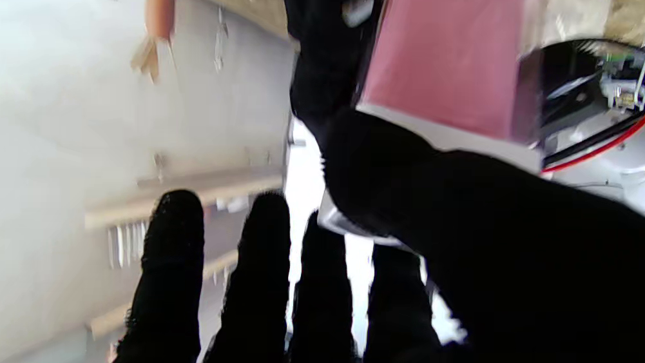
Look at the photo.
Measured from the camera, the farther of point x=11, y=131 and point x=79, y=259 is point x=79, y=259.
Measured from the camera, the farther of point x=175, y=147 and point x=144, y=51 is point x=175, y=147.
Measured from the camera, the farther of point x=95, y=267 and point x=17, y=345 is point x=95, y=267.
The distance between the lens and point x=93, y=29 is 56 cm.
